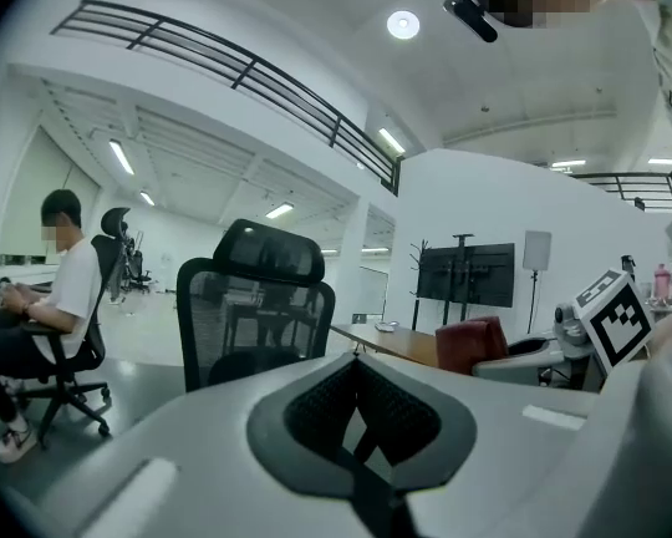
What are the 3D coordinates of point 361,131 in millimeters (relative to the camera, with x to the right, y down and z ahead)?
(391, -2361, 2754)

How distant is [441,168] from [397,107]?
2.02 meters

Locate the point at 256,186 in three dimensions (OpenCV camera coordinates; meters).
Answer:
(-1.394, -1.422, 3.021)

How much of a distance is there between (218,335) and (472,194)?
3.06 meters

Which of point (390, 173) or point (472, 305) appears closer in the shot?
point (472, 305)

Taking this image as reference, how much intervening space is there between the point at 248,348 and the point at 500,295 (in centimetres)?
215.7

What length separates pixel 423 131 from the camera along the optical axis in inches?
154.80

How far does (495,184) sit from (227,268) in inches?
120.05

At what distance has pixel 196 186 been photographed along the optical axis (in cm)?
327.4

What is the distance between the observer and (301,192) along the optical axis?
3265 millimetres

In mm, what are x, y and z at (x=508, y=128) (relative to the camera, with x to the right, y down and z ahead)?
(4701, -3939, 3174)

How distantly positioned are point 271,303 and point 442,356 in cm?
51.5

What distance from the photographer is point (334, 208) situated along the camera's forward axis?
3805mm

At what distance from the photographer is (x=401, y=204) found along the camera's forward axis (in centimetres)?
314.2

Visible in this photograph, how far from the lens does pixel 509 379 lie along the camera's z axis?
12.3 cm

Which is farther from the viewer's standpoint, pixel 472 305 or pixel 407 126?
pixel 407 126

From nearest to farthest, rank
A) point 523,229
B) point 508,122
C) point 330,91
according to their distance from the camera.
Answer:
point 523,229 < point 330,91 < point 508,122

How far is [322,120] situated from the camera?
2.32 meters

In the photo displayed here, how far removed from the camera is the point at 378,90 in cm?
281.2

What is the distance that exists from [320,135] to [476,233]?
2556 mm

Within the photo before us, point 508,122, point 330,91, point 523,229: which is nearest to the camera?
point 523,229

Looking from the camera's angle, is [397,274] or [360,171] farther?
[397,274]

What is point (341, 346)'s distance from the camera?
2488 mm
